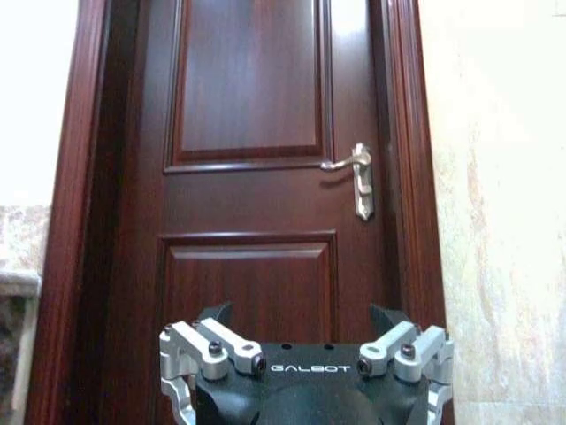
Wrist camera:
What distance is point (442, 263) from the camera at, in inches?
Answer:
Approximately 22.7 in.
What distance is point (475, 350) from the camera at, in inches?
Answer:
Approximately 21.4 in.
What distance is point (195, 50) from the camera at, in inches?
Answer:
Approximately 32.3 in.
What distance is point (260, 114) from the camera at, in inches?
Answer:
Approximately 30.4 in.
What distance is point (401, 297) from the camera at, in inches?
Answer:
Approximately 22.8 in.
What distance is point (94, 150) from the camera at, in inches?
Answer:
Approximately 26.5 in.
